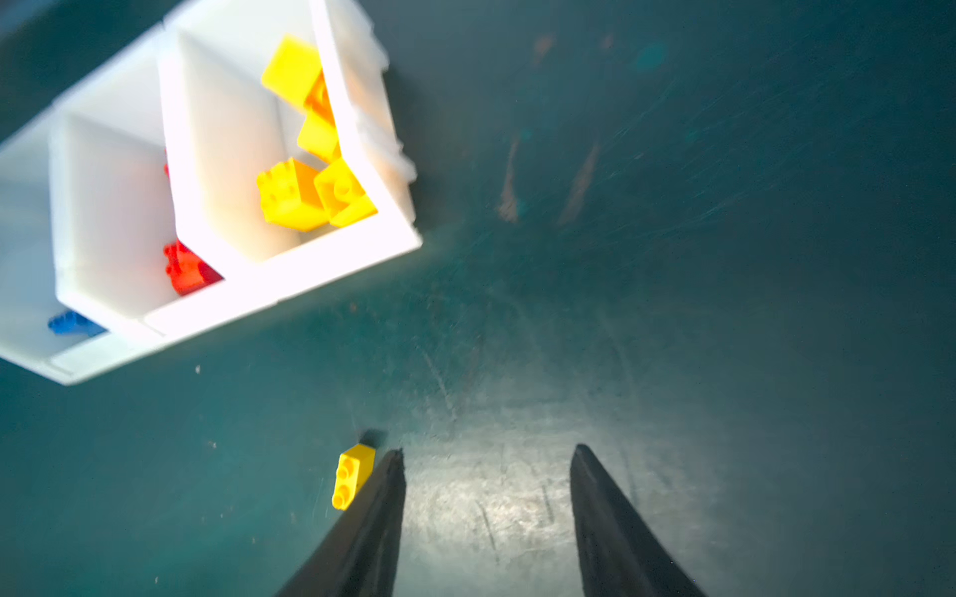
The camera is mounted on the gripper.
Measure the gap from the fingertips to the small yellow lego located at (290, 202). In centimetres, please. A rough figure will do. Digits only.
21
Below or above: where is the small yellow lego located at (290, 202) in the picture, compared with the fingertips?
above
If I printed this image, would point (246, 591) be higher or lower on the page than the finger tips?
lower
